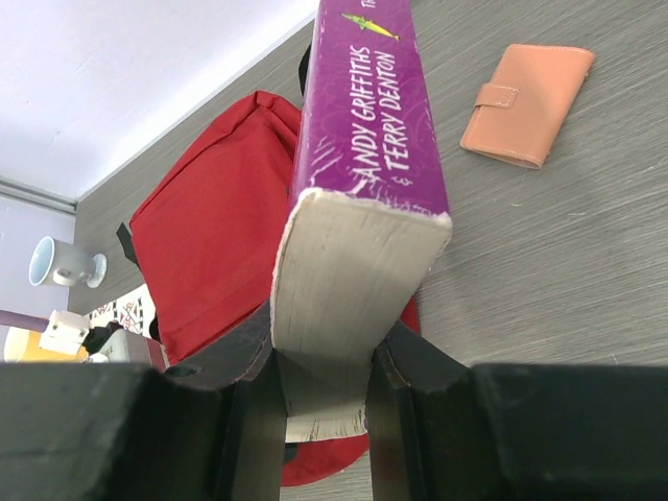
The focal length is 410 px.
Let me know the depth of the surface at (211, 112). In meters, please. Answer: 0.67 m
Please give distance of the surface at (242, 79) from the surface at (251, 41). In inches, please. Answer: 2 in
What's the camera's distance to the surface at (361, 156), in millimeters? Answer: 66 mm
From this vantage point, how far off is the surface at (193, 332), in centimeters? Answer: 44 cm
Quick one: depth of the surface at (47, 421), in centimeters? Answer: 3 cm
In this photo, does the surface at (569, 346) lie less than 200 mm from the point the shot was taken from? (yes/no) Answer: no
